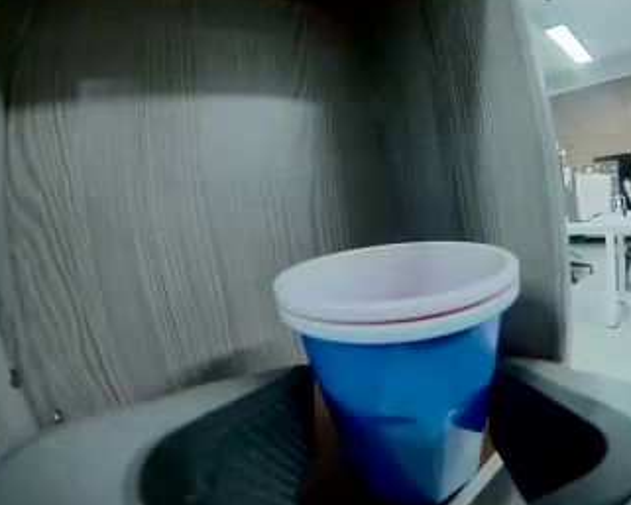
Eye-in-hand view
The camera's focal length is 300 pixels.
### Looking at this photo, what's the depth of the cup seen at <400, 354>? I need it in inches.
2.4 in

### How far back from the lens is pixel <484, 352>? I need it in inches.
2.6 in

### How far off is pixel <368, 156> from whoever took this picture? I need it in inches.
8.6 in

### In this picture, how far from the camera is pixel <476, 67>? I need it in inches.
5.4 in

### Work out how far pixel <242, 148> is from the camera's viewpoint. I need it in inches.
7.0 in

